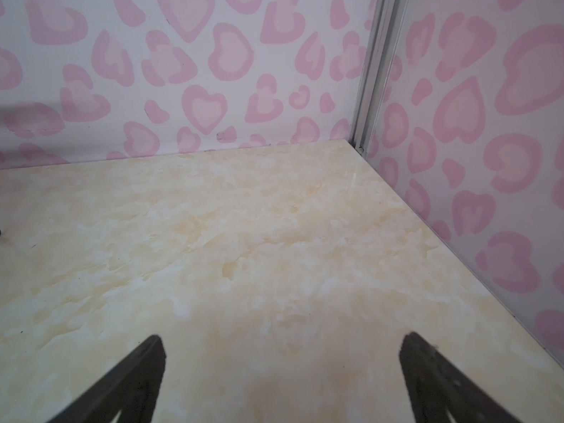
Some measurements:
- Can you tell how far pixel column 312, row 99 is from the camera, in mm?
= 441
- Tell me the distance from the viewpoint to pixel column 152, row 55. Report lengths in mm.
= 349
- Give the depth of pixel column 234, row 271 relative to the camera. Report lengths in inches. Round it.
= 9
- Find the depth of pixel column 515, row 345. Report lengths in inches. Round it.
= 8
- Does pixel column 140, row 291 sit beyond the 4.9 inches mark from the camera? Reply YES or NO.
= YES
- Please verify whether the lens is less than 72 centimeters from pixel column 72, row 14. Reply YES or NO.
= YES
